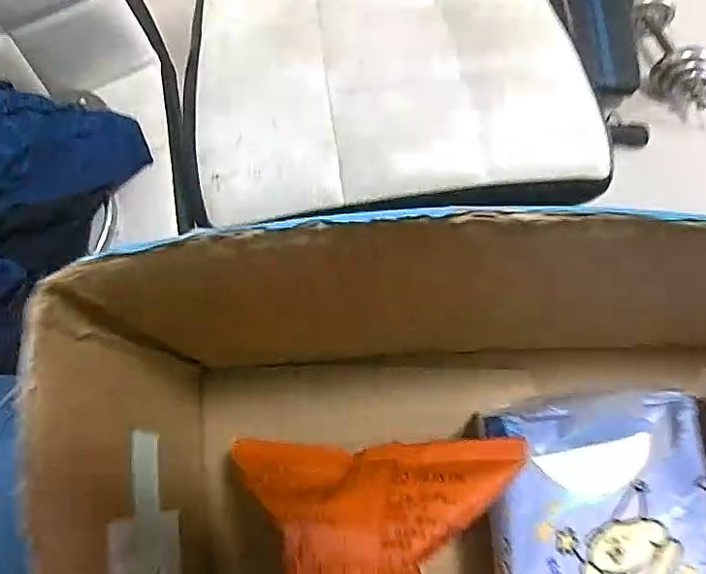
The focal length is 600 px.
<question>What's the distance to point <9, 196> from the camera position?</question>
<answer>517 millimeters</answer>
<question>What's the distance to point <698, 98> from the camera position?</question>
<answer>985 millimeters</answer>
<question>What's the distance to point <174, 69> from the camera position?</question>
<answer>657 millimeters</answer>
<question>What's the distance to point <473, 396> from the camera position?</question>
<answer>194 millimeters</answer>
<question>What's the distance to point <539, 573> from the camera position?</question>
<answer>157 millimeters</answer>
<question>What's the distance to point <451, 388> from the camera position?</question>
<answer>196 millimeters</answer>
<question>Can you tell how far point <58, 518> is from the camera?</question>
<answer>111 millimeters</answer>
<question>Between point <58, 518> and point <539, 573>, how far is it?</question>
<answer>135 millimeters</answer>
